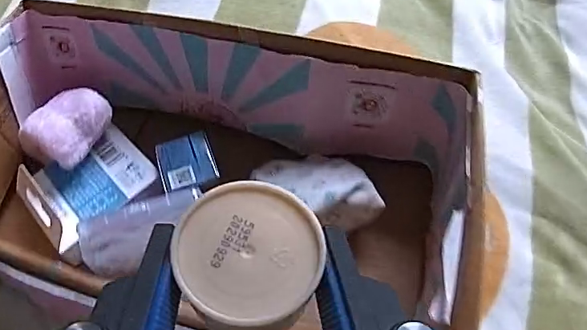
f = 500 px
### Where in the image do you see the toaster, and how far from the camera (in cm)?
There isn't a toaster in this view.

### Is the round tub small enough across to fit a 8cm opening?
yep

